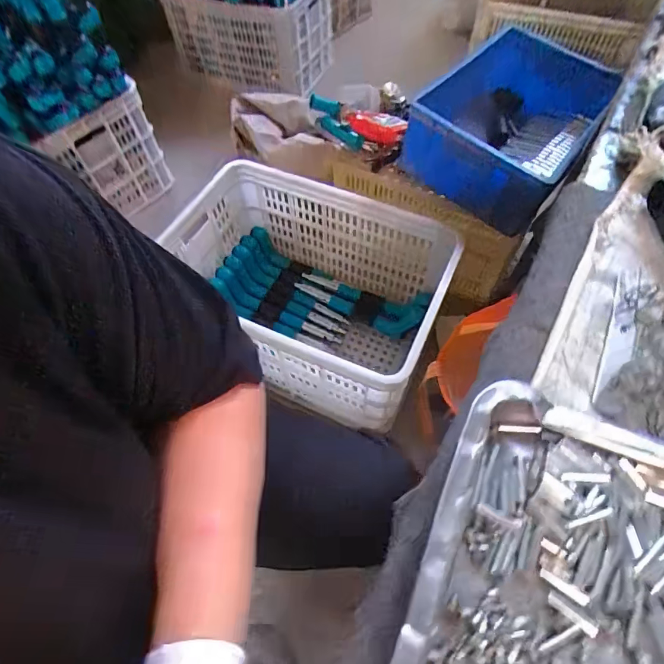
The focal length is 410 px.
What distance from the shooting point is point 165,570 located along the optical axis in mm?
297

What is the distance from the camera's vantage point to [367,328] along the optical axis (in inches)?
40.34

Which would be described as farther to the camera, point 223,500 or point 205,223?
point 205,223

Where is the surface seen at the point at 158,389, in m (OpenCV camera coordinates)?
(-0.114, 0.038, 0.274)

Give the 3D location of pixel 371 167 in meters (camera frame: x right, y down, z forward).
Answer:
(0.089, -0.372, 0.940)

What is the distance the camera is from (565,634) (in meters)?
0.23

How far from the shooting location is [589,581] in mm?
239

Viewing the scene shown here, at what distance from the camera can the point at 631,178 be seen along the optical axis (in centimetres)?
39.7

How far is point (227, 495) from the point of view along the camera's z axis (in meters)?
0.32

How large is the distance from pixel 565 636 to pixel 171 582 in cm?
25.2

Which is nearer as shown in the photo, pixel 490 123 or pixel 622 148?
pixel 622 148

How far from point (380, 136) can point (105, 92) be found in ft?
2.37

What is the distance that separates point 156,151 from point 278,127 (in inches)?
16.47

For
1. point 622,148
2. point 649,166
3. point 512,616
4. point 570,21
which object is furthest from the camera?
point 570,21

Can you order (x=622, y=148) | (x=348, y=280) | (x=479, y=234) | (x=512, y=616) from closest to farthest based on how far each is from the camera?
1. (x=512, y=616)
2. (x=622, y=148)
3. (x=479, y=234)
4. (x=348, y=280)

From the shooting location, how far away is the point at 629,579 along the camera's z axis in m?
0.24

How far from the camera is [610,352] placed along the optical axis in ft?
1.04

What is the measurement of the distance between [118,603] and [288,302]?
0.80 meters

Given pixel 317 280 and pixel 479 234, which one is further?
pixel 317 280

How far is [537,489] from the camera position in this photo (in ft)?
0.84

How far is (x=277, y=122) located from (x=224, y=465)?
105.7 centimetres

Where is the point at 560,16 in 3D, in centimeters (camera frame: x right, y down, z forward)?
(66.6, -91.7, 120.6)

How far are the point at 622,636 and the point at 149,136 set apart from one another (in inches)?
55.87
